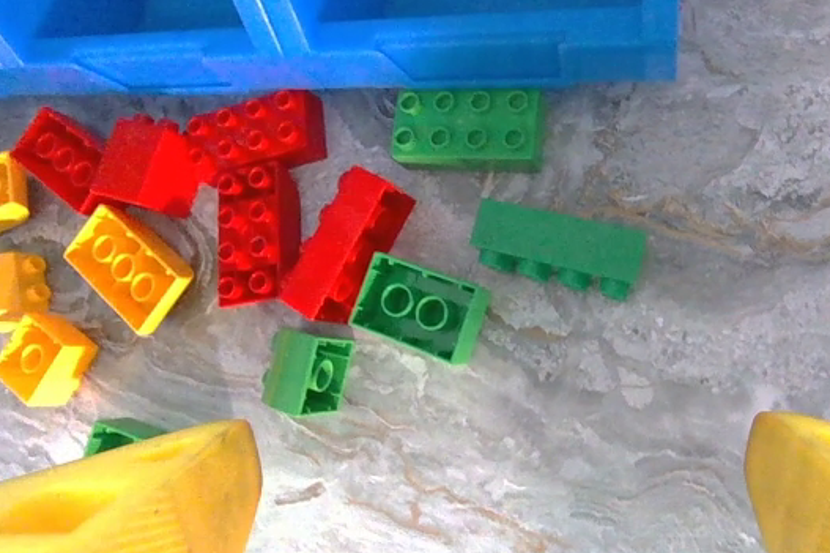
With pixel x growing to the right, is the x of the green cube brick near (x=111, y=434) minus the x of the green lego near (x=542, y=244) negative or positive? Negative.
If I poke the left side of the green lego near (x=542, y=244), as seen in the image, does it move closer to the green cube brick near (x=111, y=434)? No.
